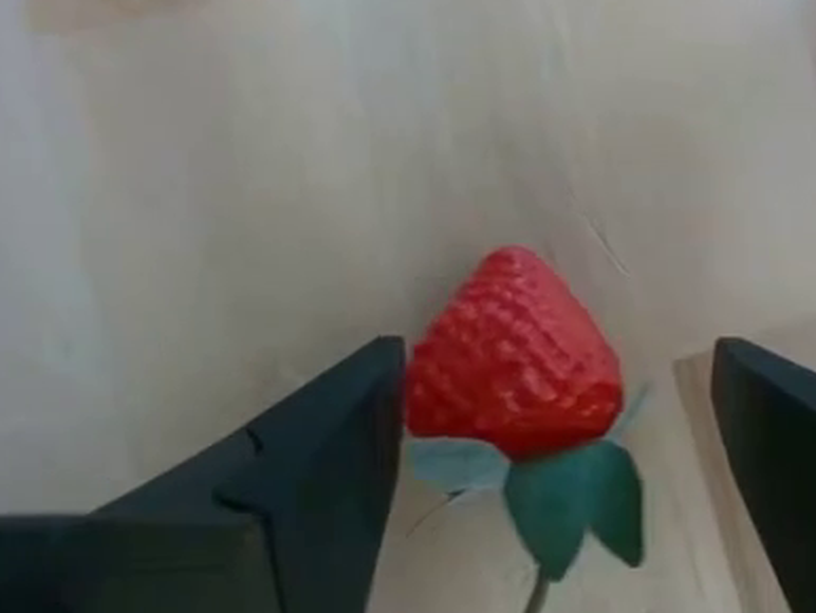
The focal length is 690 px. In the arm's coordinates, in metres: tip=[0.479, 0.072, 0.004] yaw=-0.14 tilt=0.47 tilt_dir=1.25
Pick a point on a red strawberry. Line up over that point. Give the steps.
Red strawberry: at (512, 379)
Where the gripper would land: (579, 371)
Error right in the picture ≈ -0.012 m
Error up in the picture ≈ 0.000 m
Picture right, in the arm's axes = (cos(yaw), sin(yaw)) = (cos(-0.14), sin(-0.14)) = (0.990, -0.140)
Picture up, in the arm's axes = (-sin(yaw), cos(yaw)) = (0.140, 0.990)
Move = error right · picture right + error up · picture up = -0.012 · (0.990, -0.140) + 0.000 · (0.140, 0.990) = (-0.012, 0.002) m
Goal = tip + move = (0.479, 0.072) + (-0.012, 0.002) = (0.467, 0.074) m
Distance to move = √((-0.012)² + 0.002²) = 0.012 m
Lined up already (within 0.02 m)? 0.012 < 0.02, so yes
